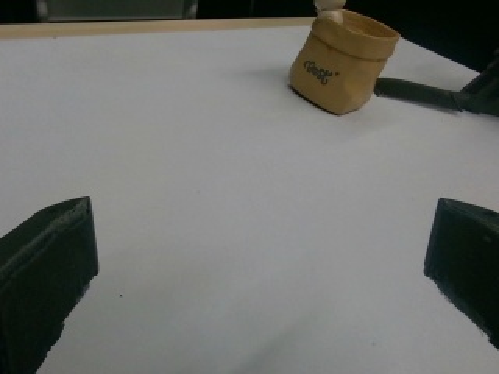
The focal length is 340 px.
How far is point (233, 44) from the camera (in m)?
0.431
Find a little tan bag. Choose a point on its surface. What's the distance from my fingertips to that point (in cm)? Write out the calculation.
Where the fingertips would meet: pixel (259, 209), depth ≈ 11.4 cm
Little tan bag: pixel (346, 50), depth ≈ 29.6 cm
Forward = object depth - fingertip depth = 29.6 - 11.4 = 18.2 cm
Right of the fingertips ≈ 9.2 cm
Down from the fingertips ≈ -12.7 cm
Distance = sqrt(forward^2 + right^2 + down^2) = sqrt(18.2^2 + 9.2^2 + (-12.7)^2) = 24.0 cm
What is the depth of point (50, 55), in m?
0.316
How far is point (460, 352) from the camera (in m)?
0.170
